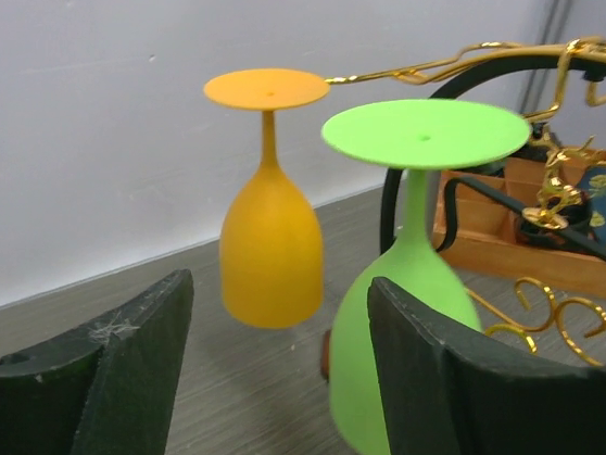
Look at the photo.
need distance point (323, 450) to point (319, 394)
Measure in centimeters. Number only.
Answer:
5.0
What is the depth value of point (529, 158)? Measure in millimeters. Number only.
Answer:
676
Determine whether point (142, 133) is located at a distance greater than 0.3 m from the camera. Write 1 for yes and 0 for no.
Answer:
1
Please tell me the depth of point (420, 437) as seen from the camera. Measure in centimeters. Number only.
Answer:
9.3
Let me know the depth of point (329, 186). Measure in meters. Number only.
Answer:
0.677
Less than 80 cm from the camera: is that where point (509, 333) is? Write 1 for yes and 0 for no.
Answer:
1
